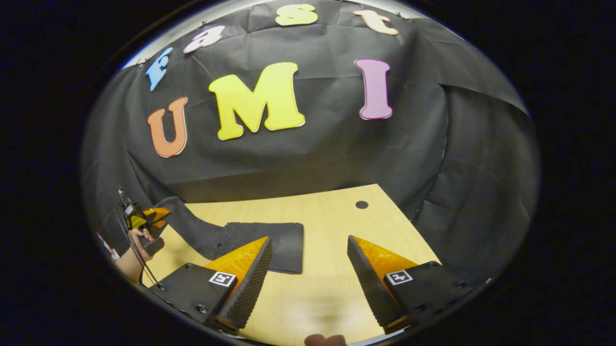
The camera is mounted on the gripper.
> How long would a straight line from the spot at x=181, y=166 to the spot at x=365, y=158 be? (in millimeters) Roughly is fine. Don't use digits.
eight hundred seventy-one millimetres
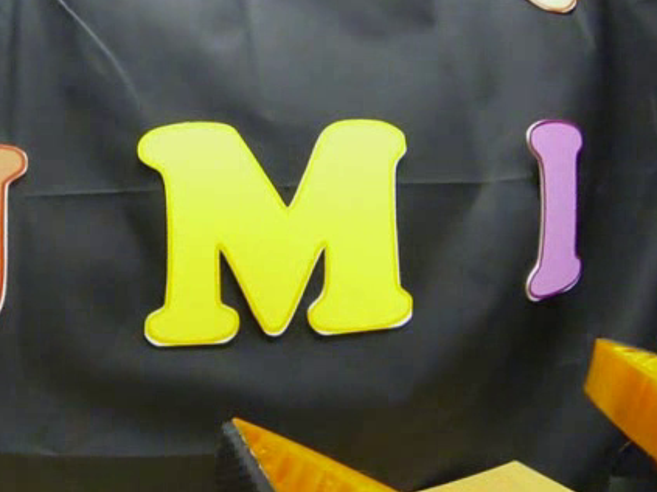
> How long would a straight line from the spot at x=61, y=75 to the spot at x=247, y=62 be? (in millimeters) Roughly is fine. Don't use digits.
two hundred thirty-eight millimetres
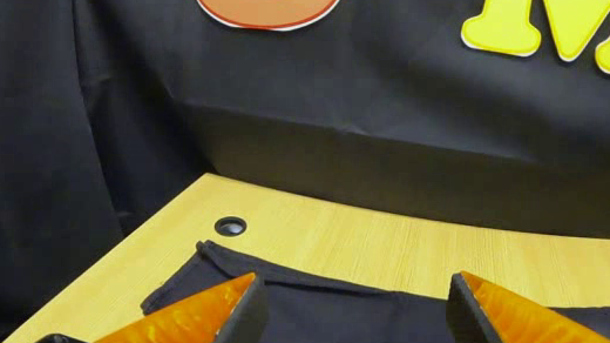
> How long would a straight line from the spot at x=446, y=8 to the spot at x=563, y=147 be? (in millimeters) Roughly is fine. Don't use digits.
two hundred eighty-three millimetres
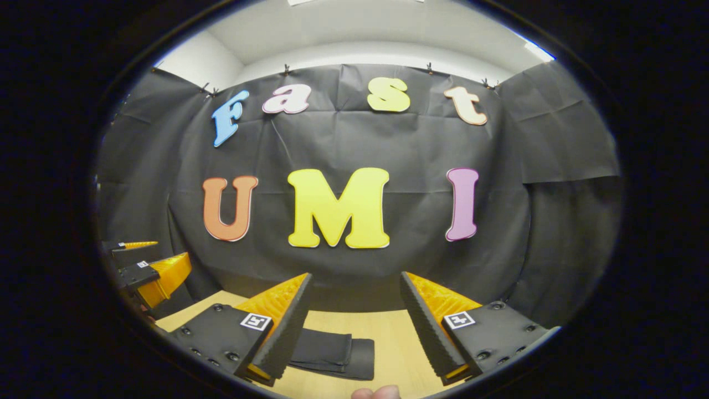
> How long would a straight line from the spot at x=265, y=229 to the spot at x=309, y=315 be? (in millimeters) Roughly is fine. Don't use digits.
four hundred thirty-five millimetres
